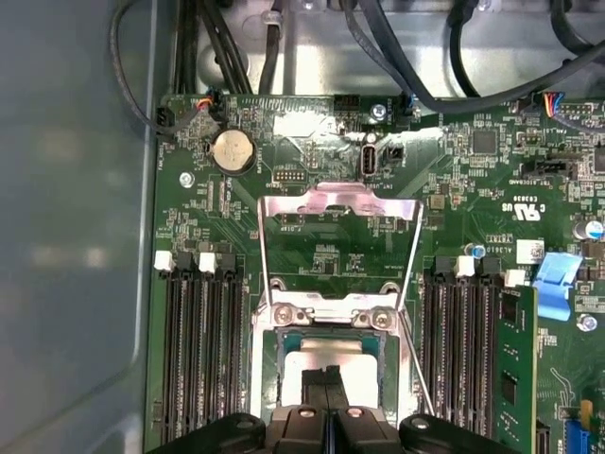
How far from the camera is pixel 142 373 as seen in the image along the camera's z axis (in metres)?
0.182

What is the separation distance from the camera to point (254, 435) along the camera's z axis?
9.6cm

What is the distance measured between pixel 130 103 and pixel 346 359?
0.145m

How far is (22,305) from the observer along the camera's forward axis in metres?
0.109

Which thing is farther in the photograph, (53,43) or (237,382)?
(237,382)

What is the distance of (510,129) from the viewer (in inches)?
7.15

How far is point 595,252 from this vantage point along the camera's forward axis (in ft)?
0.571

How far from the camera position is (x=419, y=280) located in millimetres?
179

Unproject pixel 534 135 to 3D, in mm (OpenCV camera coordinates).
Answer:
(114, -46, 181)

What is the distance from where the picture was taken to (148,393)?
18.2 cm

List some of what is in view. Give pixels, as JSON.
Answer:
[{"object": "cpu cover", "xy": [339, 200]}]

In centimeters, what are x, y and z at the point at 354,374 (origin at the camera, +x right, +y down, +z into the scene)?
(2.4, 6.5, 16.9)

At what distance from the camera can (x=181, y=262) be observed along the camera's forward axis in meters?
0.168

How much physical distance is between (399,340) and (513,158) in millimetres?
104

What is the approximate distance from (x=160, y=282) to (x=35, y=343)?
2.75 inches

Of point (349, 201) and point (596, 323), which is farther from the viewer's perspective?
point (596, 323)

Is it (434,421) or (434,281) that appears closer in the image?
(434,421)

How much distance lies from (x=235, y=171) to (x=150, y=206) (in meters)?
0.046
